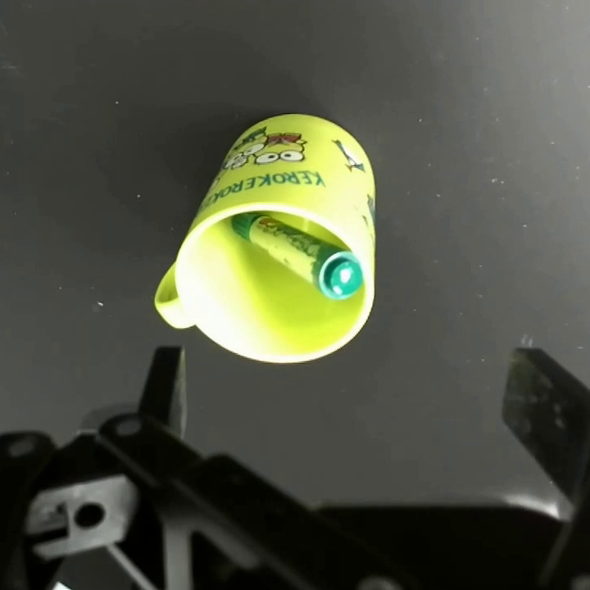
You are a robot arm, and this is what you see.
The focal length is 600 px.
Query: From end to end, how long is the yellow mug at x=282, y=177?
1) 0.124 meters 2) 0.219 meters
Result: 1)
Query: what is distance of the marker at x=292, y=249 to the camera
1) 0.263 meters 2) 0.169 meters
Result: 1)
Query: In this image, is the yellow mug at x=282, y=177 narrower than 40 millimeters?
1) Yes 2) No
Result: 2)
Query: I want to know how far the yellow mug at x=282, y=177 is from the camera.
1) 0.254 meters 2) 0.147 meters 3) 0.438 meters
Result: 1)
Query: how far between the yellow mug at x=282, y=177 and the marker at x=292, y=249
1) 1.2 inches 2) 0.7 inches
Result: 1)
